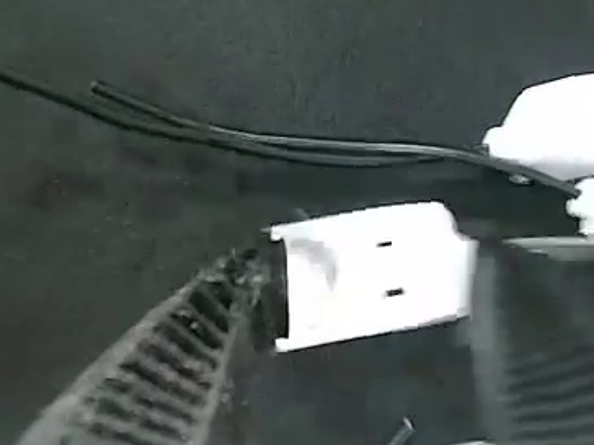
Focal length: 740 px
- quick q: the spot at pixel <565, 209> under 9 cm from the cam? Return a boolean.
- false
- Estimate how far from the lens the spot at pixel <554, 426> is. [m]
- 0.089 m.
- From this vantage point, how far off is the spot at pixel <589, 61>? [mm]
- Roughly 218 mm from the viewpoint.
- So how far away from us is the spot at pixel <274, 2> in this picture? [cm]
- Maybe 21.8 cm.
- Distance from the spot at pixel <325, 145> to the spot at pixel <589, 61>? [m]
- That's roughly 0.087 m.
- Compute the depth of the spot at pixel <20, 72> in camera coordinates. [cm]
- That's 21.1 cm.
